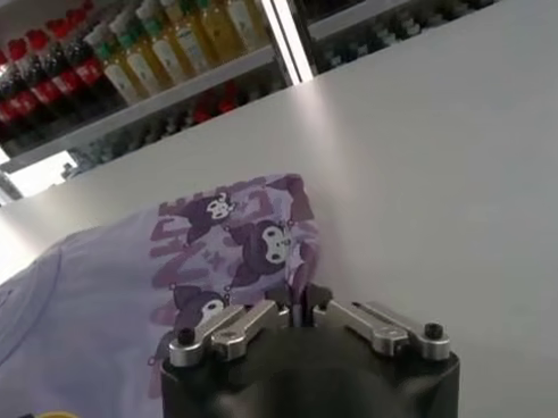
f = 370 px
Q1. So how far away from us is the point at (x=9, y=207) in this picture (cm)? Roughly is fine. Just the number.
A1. 57

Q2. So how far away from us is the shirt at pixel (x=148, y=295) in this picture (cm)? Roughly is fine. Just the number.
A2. 26

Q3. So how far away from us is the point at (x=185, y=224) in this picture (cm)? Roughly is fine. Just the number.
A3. 27

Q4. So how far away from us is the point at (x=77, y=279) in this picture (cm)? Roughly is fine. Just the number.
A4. 27

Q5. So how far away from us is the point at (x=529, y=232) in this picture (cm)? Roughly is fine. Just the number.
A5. 19

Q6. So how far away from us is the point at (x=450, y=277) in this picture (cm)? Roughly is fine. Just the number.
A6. 19

